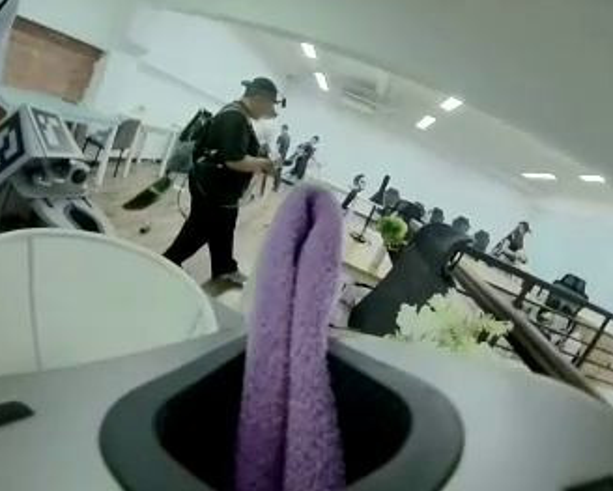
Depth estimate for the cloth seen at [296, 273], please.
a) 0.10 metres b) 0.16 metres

a

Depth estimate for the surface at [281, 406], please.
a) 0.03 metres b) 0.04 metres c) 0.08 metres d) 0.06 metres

c

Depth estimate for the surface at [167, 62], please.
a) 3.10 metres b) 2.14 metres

a

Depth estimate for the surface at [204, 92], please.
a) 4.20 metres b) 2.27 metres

a

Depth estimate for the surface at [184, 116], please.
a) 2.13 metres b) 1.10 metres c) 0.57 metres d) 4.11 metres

d

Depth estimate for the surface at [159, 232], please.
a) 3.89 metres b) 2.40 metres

b

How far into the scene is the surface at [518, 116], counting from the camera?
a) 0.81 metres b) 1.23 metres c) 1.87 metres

c

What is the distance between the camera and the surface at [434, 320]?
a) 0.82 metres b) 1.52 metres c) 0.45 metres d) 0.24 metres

c

